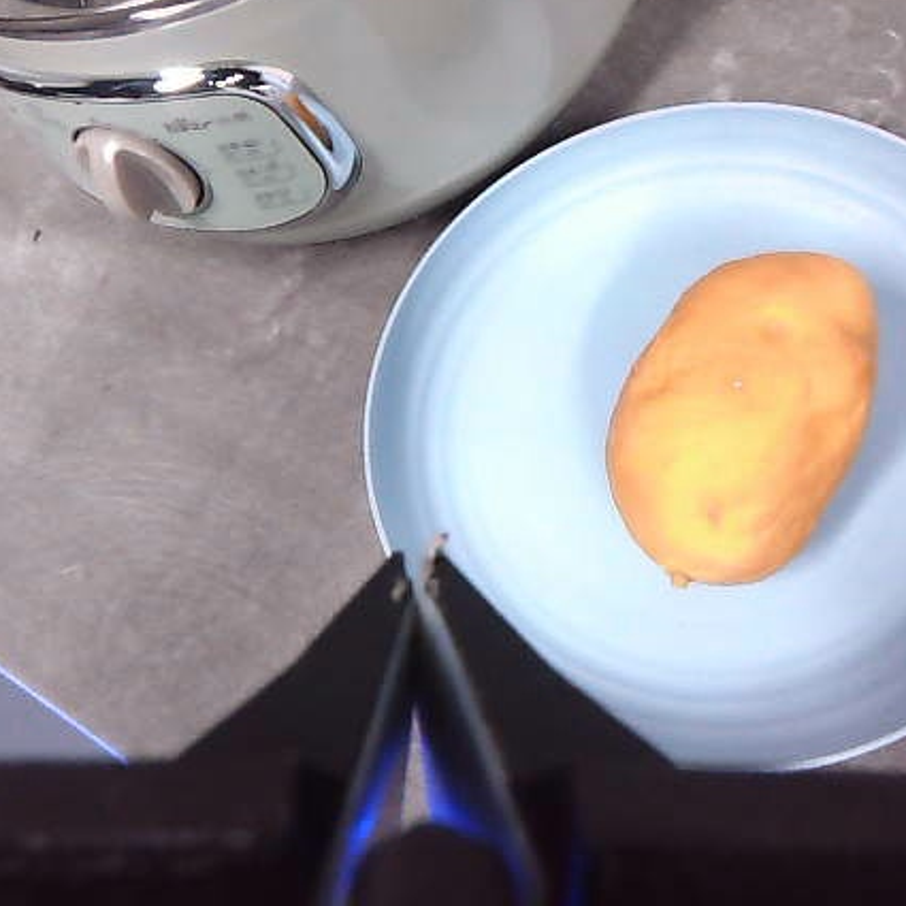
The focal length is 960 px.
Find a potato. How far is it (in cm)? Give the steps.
Position in the image: (745, 403)
Edges: (659, 563), (830, 256)
Apparent span = sqrt((830 - 659)^2 + (563 - 256)^2) = 351 px
Physical span ≈ 9.2 cm
Depth = focal length * physical span / apparent span = 960 * 9.2 / 351 = 25.2 cm
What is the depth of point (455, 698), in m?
0.096
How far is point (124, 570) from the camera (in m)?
0.349
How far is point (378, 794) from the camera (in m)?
0.097
